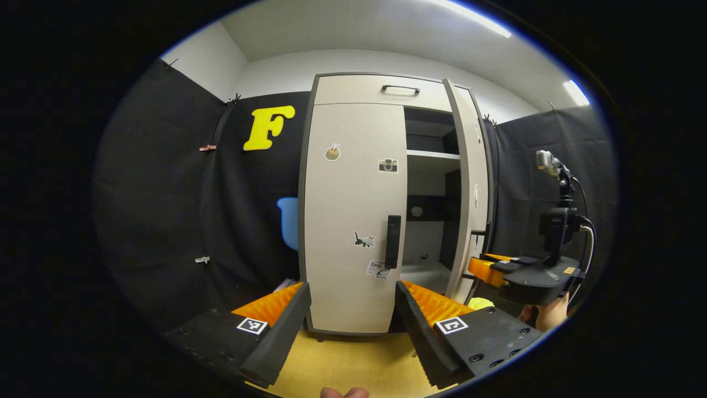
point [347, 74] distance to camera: 440 millimetres
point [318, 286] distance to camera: 460 millimetres
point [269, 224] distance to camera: 862 millimetres
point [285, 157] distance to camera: 856 millimetres
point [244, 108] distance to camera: 816 millimetres
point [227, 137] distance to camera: 797 millimetres
